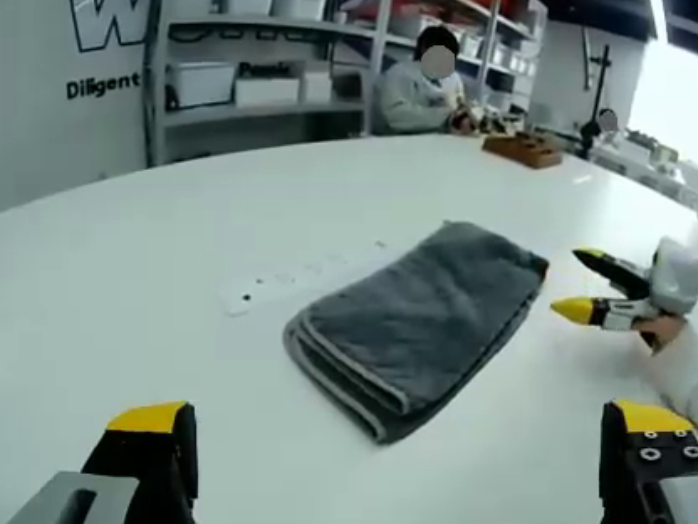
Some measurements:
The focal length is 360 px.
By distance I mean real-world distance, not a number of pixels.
Q: dist point <448, 321> to point <504, 22>?
A: Around 159.9 inches.
Q: Tell me how far into the scene point <448, 321> sits, measured from the camera.
A: Around 14.6 inches.
Q: How far is point <520, 7> from point <611, 187>?
A: Around 169.6 inches.
Q: Distance from point <571, 363> to point <646, 160>?
A: Around 136.0 inches.
